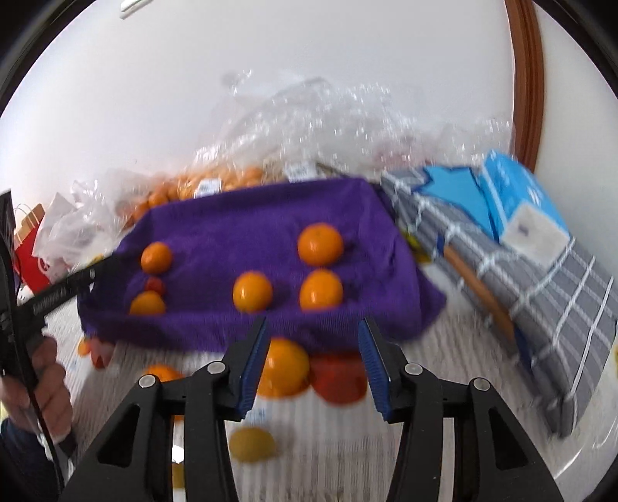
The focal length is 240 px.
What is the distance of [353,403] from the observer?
0.445ft

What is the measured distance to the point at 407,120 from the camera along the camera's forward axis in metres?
0.335

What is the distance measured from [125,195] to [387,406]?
0.454 m

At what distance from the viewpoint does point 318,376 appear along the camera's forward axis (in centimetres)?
15.3

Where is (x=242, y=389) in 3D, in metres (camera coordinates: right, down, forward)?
(-0.024, 0.042, 0.069)

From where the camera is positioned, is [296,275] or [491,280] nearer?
[491,280]

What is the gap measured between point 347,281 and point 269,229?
12.5 cm

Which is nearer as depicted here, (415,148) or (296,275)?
(296,275)

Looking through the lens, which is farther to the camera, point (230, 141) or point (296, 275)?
point (230, 141)

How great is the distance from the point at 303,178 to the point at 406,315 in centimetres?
24.0

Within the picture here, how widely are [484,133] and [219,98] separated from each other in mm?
526

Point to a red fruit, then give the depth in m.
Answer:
(340,380), 0.149 m

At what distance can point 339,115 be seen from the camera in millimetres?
343

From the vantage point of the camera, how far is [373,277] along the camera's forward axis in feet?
0.659

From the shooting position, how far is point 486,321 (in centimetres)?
15.6

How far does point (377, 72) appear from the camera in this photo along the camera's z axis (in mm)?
309

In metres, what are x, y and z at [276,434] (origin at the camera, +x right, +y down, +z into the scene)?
(-0.024, 0.111, 0.123)

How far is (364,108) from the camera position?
1.108 feet
